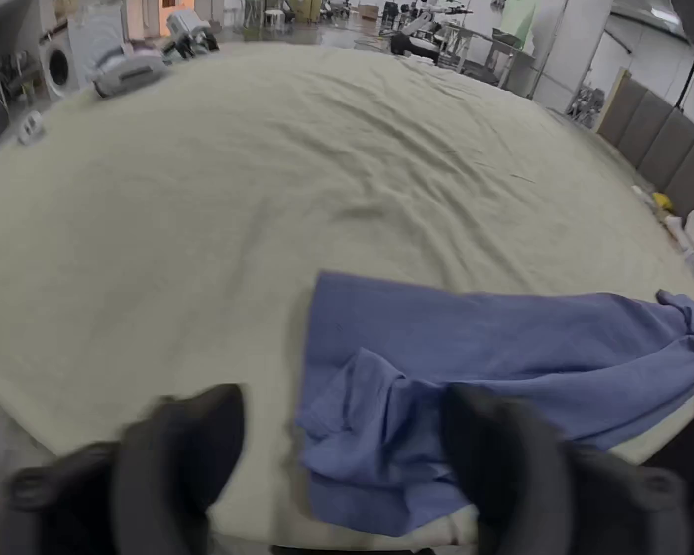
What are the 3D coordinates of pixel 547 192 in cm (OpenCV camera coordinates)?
(28.8, -11.8, 32.4)

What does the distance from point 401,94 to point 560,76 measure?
3.116 metres

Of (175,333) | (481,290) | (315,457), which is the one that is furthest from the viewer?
(481,290)

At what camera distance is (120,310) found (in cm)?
14.9

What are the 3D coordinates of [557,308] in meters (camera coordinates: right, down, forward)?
(0.176, 0.028, 0.193)

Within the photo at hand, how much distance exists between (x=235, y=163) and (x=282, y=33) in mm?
5503

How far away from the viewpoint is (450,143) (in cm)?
34.6

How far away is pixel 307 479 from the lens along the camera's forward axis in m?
0.118

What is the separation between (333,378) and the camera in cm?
14.6

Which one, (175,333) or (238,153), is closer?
(175,333)

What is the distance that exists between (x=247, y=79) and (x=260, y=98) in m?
0.129

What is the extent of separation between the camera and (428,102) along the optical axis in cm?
45.8

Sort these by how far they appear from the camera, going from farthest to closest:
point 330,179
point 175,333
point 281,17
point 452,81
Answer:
point 281,17
point 452,81
point 330,179
point 175,333

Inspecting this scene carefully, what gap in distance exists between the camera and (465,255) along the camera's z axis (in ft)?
0.721

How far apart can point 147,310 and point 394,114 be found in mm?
410

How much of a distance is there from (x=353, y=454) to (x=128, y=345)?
146 mm

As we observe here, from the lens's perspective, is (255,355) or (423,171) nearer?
(255,355)

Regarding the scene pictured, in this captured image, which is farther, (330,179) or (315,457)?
(330,179)

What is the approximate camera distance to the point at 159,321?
15.2 cm

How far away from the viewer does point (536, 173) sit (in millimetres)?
356

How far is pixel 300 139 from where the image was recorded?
11.49 inches

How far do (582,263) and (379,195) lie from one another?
244 millimetres

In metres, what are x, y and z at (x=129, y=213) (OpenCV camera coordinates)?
(-0.195, -0.055, 0.197)
